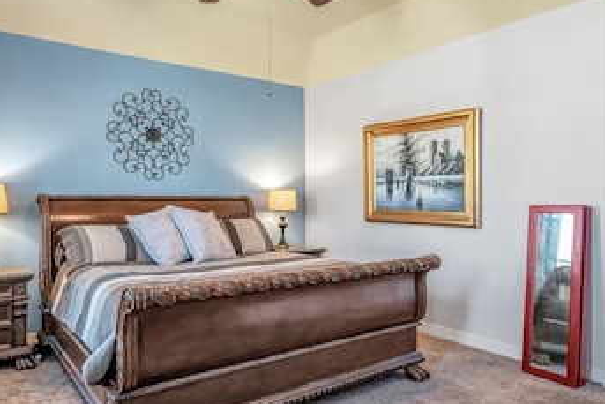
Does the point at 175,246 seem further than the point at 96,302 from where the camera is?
Yes

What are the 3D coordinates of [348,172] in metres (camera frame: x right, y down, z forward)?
(0.49, -0.33, 5.17)

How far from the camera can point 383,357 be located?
314 cm

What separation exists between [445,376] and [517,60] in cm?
242

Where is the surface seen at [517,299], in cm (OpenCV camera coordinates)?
(165, 75, 373)

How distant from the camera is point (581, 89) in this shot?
3.34 meters

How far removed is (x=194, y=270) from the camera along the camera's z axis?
129 inches

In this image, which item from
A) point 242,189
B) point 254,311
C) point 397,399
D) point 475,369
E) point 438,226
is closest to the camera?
point 254,311

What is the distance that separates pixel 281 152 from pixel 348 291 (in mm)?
2858

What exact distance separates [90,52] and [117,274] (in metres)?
2.30

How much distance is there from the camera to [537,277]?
3.50 metres

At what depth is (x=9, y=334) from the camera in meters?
3.30

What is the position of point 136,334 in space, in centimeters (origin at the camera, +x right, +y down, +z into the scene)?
(-75, 59, 205)

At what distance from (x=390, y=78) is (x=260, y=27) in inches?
55.4

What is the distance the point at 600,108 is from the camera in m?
3.24

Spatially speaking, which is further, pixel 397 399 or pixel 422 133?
pixel 422 133

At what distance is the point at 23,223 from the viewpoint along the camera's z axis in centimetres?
382

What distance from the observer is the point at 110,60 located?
13.9 ft

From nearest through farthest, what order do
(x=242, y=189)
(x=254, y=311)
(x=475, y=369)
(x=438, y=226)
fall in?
1. (x=254, y=311)
2. (x=475, y=369)
3. (x=438, y=226)
4. (x=242, y=189)

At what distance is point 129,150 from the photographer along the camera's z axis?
4380mm

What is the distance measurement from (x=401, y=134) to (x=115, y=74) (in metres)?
2.77

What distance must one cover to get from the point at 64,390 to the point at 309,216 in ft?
11.0

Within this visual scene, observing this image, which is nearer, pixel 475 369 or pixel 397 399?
pixel 397 399
